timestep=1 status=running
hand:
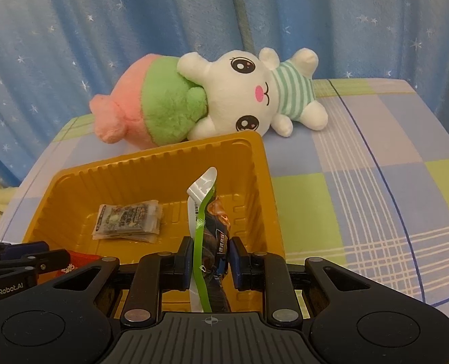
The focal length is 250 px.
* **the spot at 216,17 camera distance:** 382 mm
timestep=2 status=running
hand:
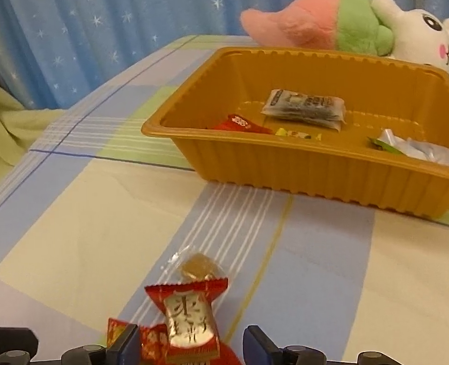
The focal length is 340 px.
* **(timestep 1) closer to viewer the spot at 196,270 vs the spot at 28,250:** the spot at 196,270
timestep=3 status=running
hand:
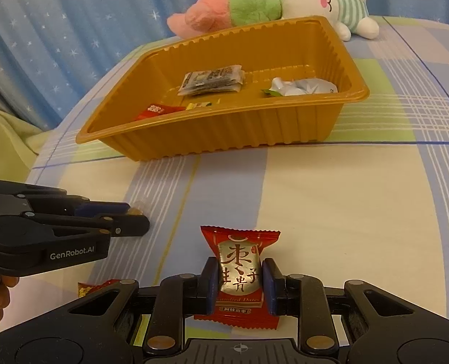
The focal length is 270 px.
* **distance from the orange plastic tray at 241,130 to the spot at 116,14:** 689 mm
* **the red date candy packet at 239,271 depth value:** 134 mm
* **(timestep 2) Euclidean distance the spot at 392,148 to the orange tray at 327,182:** 84 mm
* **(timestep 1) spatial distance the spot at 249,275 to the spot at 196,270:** 37 mm
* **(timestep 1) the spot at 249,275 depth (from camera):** 93 mm
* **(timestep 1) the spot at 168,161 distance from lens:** 268 mm
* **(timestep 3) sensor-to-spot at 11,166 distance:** 969 mm
